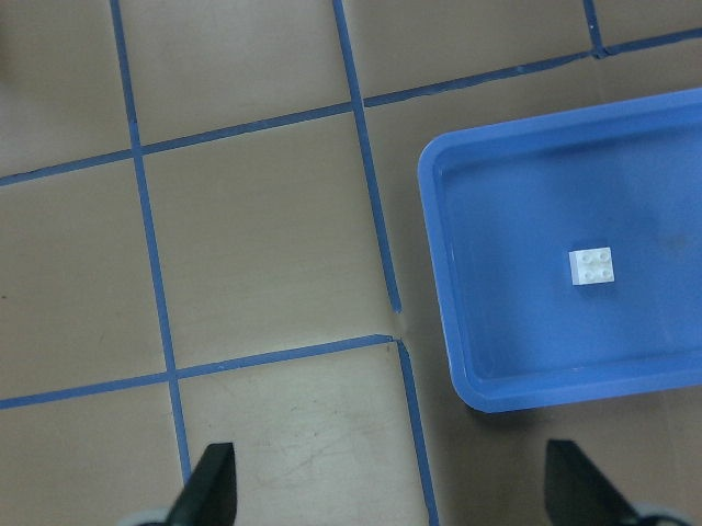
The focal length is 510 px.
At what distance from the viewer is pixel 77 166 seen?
0.548 meters

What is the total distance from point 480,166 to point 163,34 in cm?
36.7

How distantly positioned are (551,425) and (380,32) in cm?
43.3

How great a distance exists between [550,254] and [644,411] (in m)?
0.174

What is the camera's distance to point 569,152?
504mm

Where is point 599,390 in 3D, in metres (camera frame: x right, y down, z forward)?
(0.223, 0.118, 0.463)

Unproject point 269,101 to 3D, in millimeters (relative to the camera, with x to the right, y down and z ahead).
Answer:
(-91, -169, 533)

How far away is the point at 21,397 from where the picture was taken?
21.28 inches

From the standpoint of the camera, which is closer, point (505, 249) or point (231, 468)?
point (231, 468)

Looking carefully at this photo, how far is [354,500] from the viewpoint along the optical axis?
0.505 metres

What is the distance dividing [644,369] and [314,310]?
0.319 meters

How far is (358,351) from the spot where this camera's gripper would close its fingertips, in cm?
35.4

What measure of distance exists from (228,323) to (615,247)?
0.395 metres

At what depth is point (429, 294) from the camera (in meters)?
0.509

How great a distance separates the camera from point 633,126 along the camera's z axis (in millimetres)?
492

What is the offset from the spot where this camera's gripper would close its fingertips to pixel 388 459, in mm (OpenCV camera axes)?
(21, 138, 344)

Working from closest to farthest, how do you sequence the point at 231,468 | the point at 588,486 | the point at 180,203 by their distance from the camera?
the point at 588,486 → the point at 231,468 → the point at 180,203

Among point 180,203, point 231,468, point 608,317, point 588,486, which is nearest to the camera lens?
point 588,486

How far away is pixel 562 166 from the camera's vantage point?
1.653 ft

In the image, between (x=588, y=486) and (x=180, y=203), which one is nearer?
(x=588, y=486)

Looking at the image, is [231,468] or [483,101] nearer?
[231,468]

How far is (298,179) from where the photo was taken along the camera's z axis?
0.526 m

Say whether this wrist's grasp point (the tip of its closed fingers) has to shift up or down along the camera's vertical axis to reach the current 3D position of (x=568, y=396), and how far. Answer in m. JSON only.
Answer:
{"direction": "down", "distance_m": 0.065}

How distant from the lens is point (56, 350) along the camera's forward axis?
1.770 feet

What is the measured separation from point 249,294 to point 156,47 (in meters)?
0.286

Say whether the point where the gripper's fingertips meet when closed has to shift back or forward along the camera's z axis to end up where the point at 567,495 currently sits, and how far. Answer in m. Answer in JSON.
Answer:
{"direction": "back", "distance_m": 0.029}

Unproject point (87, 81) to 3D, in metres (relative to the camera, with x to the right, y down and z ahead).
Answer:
(-0.293, -0.197, 0.552)
